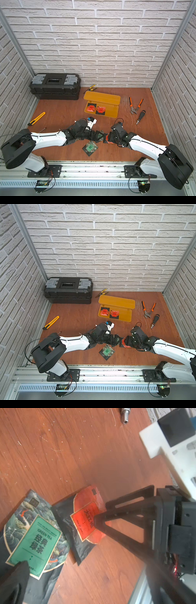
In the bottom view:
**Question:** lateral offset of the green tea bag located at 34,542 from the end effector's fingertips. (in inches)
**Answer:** left 2.3 inches

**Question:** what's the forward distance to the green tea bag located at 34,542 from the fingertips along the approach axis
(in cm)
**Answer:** approx. 4.1 centimetres

